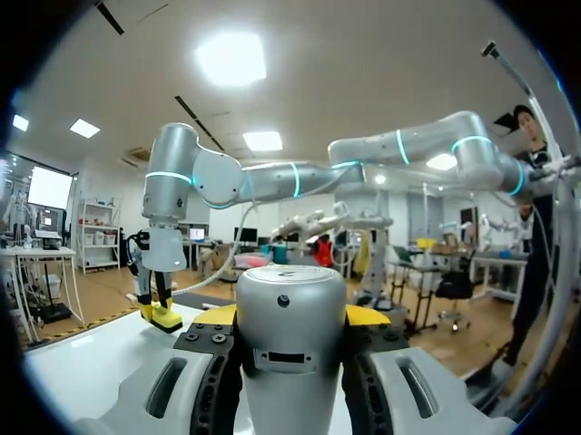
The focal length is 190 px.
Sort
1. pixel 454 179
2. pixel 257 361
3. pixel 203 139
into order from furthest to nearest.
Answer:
pixel 454 179, pixel 203 139, pixel 257 361

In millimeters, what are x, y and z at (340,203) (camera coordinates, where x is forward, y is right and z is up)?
(1414, 345, 155)

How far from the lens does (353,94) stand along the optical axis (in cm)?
182.8

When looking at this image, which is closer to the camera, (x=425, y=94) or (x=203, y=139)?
(x=425, y=94)

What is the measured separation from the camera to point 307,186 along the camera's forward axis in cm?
49.1

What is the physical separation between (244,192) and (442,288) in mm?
2251

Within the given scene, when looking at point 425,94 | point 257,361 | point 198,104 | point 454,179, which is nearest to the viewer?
point 257,361

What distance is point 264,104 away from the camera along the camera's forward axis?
6.949 ft

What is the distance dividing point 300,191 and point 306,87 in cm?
197.3

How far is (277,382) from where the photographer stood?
0.205 ft

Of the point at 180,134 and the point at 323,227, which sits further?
the point at 323,227

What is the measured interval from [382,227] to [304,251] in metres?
2.993

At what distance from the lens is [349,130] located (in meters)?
2.680

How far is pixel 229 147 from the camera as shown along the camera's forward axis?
328.6 centimetres

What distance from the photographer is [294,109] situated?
2.234m

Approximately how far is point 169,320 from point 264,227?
4.546 m

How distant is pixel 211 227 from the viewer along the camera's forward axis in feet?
15.428

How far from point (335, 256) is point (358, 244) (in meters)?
0.696

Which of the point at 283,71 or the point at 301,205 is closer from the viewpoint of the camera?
the point at 283,71

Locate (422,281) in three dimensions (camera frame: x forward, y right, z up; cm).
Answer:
(155.2, 127.1, -57.3)

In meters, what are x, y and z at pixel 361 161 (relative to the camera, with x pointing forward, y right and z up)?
(0.510, 0.192, 0.179)

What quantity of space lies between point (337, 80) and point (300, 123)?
3.413 ft

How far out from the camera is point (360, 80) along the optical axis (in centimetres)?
156.0
